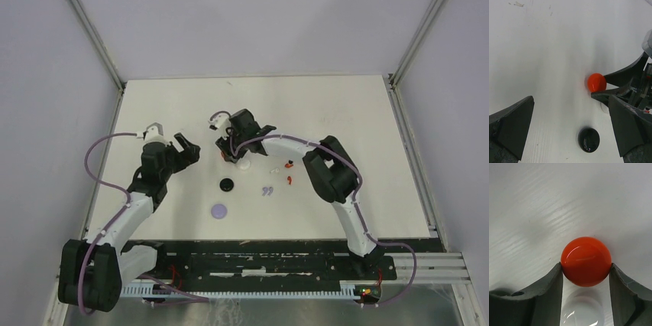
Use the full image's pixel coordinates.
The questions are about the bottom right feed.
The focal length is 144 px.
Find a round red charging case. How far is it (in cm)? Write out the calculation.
Location: (586, 261)
Opposite edges: (568, 244), (603, 279)
Span in pixels = √((603 - 568)² + (279 - 244)²) = 49 px
Actual span ≈ 4.7 cm
Depth = focal length × actual span / span in pixels = 144 × 4.7 / 49 = 13.8 cm
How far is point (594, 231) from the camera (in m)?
0.158
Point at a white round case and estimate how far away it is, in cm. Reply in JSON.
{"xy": [582, 319], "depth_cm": 15.1}
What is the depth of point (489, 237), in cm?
16.1
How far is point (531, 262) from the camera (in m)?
0.164
